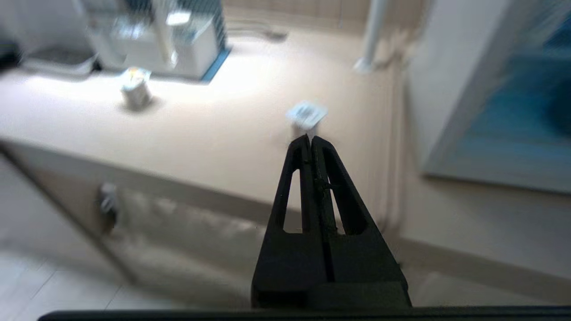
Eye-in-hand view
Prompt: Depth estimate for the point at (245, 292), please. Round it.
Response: About 35in.

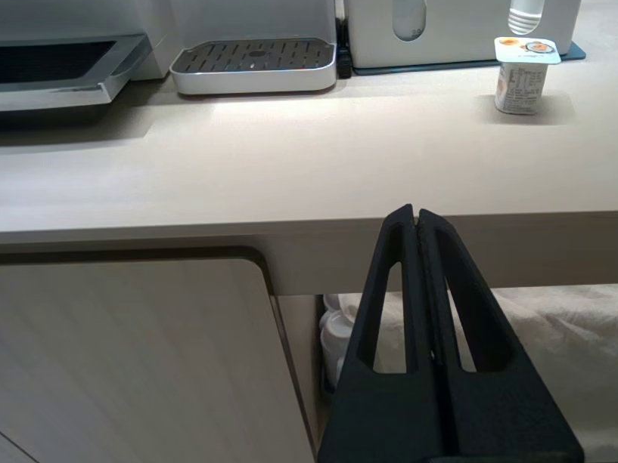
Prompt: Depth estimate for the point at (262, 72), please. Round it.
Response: About 23in.

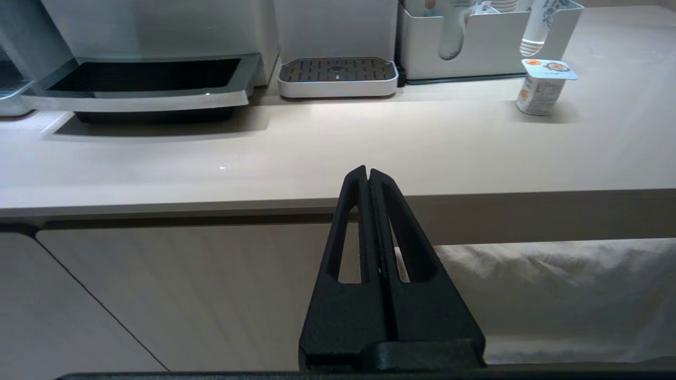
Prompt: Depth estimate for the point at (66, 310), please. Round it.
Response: About 21in.

